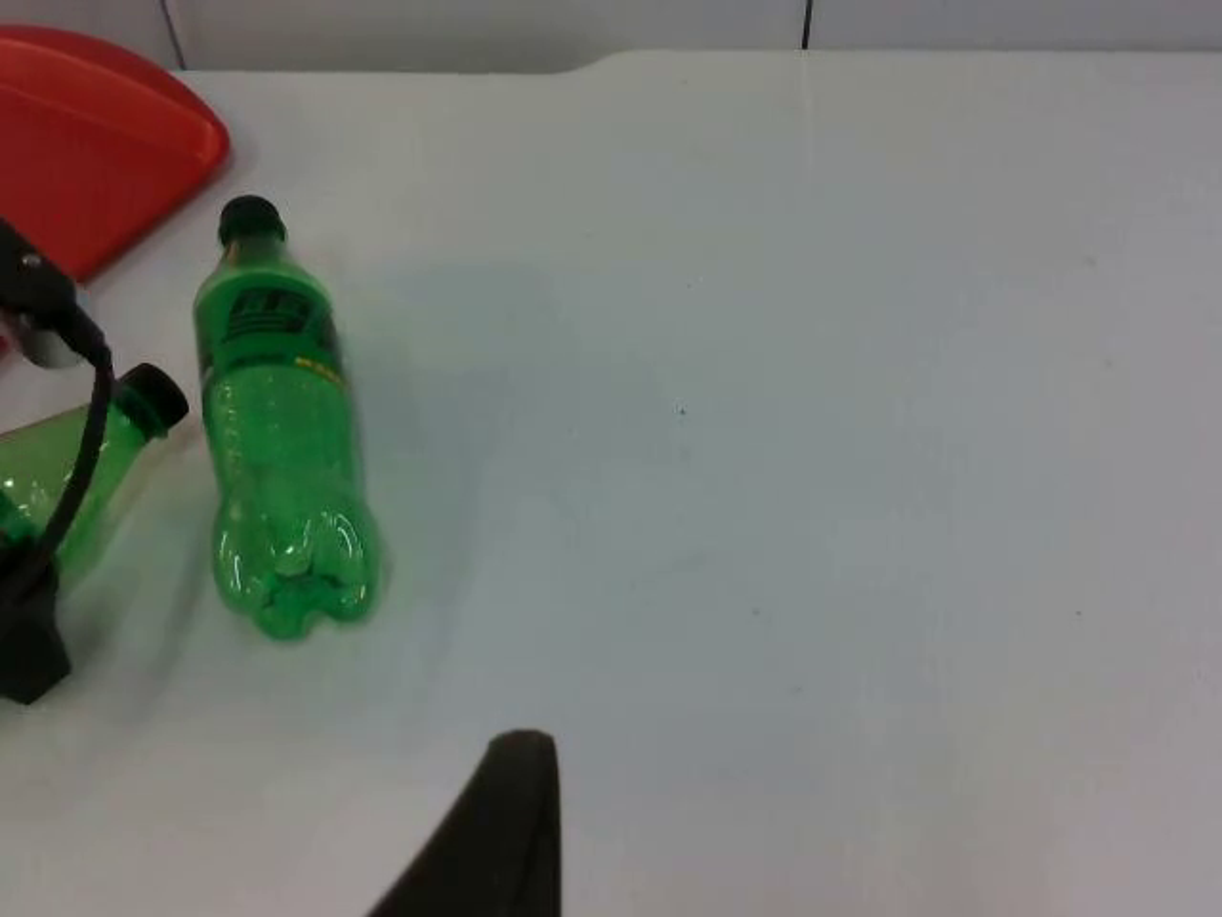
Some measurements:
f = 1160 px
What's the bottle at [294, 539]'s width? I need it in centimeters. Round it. 6cm
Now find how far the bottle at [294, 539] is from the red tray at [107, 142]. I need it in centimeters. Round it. 35cm
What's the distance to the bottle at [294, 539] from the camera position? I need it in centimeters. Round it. 43cm
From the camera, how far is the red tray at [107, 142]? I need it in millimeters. 663mm
